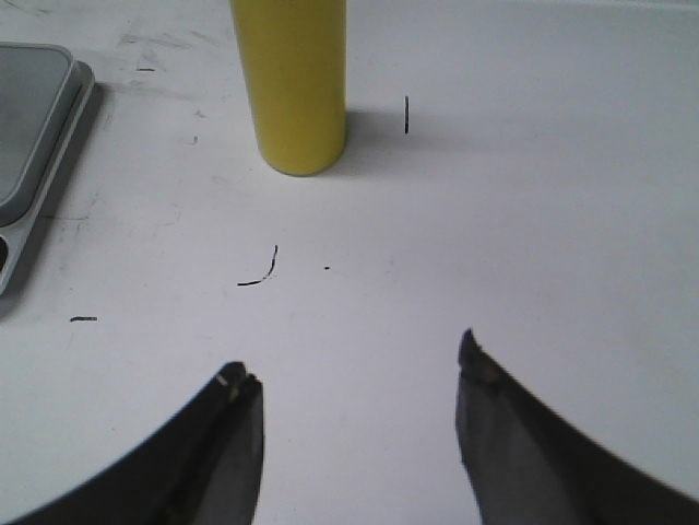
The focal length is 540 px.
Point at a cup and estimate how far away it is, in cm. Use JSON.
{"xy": [289, 38], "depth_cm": 27.7}
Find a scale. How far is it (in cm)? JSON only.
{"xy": [45, 84], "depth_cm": 36.9}
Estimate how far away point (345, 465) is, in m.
0.283
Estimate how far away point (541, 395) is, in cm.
30.2
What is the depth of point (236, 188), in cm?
37.3
